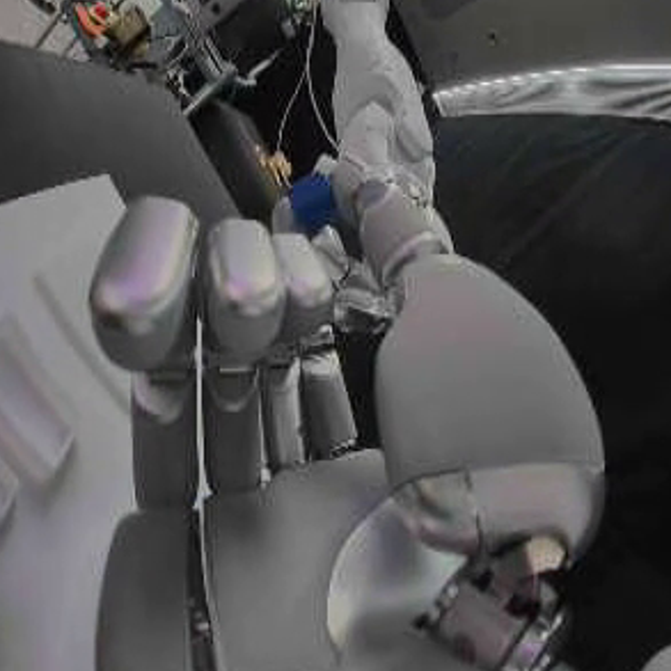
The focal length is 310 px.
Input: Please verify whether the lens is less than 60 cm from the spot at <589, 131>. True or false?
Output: false
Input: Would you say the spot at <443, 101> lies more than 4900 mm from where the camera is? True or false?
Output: false
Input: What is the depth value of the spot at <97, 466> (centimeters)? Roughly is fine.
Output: about 16 cm
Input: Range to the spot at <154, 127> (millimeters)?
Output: about 429 mm
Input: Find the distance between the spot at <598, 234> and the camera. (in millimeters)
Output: about 823 mm
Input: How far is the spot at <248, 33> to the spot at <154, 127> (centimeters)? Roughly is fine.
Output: about 83 cm
